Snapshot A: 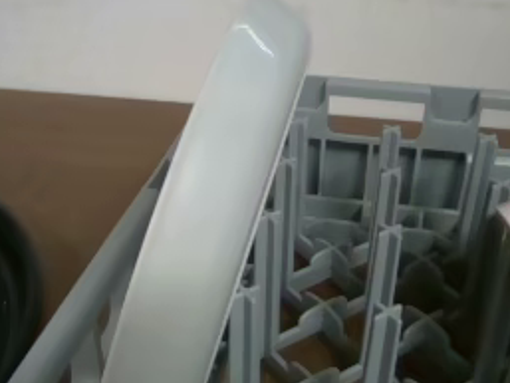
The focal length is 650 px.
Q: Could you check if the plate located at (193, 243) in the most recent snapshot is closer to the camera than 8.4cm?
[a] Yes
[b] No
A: [b]
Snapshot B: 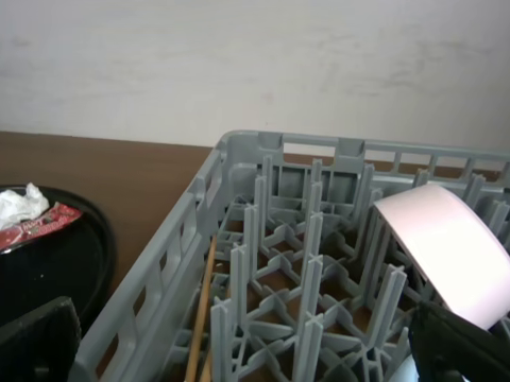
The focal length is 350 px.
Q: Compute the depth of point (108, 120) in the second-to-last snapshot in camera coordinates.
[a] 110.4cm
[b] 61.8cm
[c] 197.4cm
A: [b]
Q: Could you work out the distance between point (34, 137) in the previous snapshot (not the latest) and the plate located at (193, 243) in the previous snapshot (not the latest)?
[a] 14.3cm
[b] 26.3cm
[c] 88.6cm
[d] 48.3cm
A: [d]
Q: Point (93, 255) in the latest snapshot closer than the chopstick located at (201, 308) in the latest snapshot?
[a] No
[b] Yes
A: [a]
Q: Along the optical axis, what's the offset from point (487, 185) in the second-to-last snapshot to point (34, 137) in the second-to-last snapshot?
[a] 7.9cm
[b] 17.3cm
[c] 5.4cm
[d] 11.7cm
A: [b]
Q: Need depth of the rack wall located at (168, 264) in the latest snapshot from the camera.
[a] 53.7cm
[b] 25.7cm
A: [b]
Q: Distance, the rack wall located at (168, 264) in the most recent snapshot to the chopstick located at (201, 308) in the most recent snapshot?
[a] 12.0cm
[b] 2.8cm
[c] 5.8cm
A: [c]
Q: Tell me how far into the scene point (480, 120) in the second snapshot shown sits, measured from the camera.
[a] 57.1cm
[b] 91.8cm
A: [a]
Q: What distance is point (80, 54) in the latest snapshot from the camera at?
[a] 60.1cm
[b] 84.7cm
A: [a]
